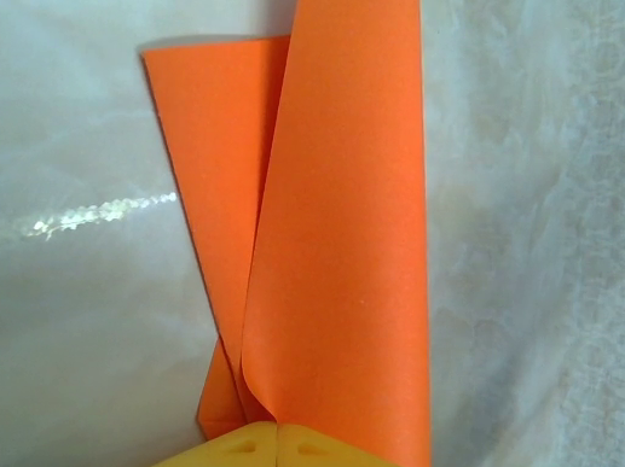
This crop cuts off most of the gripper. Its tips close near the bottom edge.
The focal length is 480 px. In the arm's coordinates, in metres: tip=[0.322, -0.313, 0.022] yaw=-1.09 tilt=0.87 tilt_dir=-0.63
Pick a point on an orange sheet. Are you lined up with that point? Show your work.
Orange sheet: pixel (301, 179)
Spot straight below the gripper: (260, 439)
Gap right in the picture ≈ 0.004 m
Gap up in the picture ≈ 0.052 m
Picture right, in the arm's axes = (cos(yaw), sin(yaw)) = (cos(-1.09), sin(-1.09)) = (0.462, -0.887)
Picture up, in the arm's axes = (-sin(yaw), cos(yaw)) = (0.887, 0.462)
Move = gap right × picture right + gap up × picture up = 0.004 × (0.462, -0.887) + 0.052 × (0.887, 0.462) = (0.048, 0.020) m
Target = tip + move = (0.322, -0.313) + (0.048, 0.020) = (0.370, -0.293) m
Length of the move = √(0.048² + 0.020²) = 0.052 m
Lined up (within 0.02 m)? 0.052 ≥ 0.02, so no
